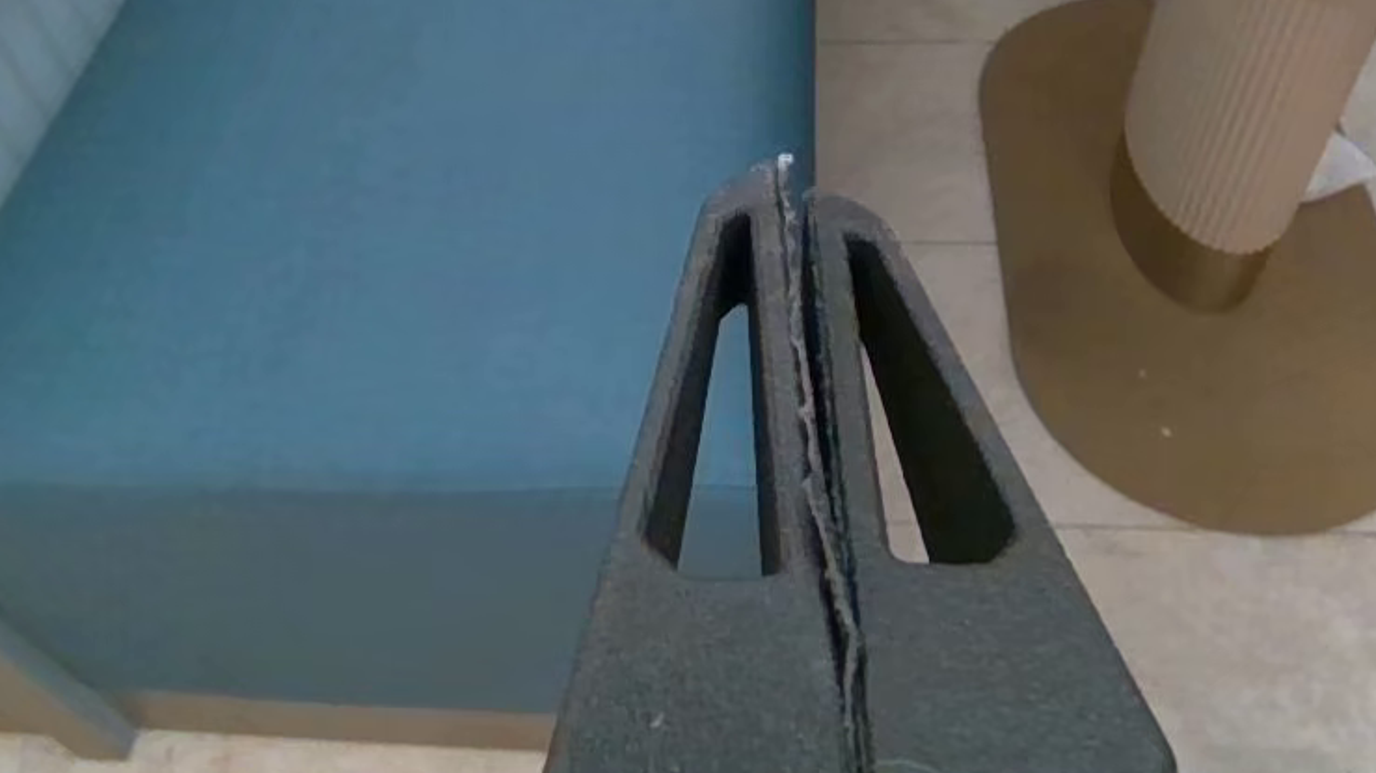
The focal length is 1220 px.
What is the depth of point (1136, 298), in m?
1.165
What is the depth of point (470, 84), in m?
0.759
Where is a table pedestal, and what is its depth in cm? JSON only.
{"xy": [1229, 373], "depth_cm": 110.2}
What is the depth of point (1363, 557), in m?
0.990
